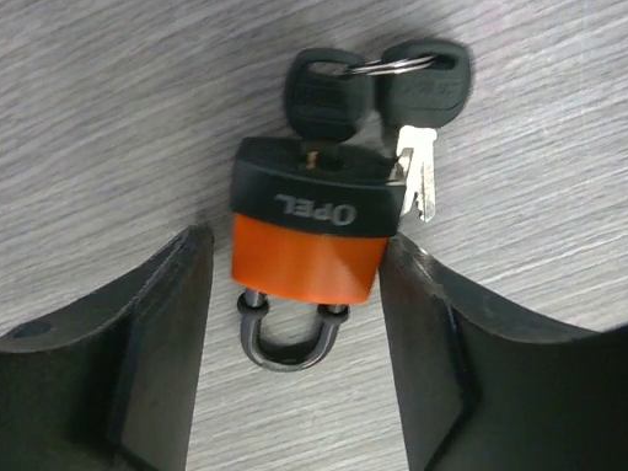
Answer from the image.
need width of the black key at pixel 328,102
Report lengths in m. approximately 0.023 m
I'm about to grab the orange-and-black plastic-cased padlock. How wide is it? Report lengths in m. approximately 0.042 m
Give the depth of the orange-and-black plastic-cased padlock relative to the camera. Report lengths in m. approximately 0.120 m
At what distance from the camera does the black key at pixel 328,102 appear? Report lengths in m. approximately 0.125 m
